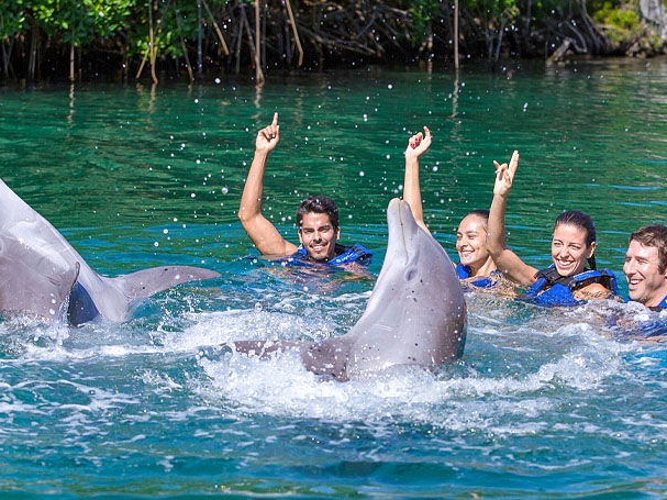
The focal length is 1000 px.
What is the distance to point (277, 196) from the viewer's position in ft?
36.6

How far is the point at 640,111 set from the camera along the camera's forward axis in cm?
1799

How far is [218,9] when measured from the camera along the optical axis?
24258mm

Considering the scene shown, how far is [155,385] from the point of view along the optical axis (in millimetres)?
5324

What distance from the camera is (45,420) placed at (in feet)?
15.9

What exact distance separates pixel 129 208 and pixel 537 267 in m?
4.35

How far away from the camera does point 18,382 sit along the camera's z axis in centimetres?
529

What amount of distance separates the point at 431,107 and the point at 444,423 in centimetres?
1412

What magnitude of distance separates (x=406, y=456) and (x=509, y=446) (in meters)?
0.51

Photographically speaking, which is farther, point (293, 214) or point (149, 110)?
point (149, 110)

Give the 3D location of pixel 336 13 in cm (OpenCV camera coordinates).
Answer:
(9, -653, 2771)

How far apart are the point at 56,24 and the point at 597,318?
53.2 ft

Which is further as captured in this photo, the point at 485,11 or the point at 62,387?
the point at 485,11

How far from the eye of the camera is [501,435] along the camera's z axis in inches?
185

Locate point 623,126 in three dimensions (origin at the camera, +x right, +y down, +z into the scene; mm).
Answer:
(4721, -2003, 16208)

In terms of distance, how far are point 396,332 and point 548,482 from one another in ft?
3.82

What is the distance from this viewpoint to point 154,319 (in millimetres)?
6650

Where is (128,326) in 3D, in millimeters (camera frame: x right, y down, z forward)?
(-1298, 486, 6364)

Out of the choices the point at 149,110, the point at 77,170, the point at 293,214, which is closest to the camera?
the point at 293,214

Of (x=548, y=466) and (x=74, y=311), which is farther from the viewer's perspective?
(x=74, y=311)

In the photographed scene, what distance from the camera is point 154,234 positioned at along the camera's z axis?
30.9 feet

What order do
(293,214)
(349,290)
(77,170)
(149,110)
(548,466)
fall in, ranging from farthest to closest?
(149,110) → (77,170) → (293,214) → (349,290) → (548,466)

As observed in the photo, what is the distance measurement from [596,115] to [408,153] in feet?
36.4
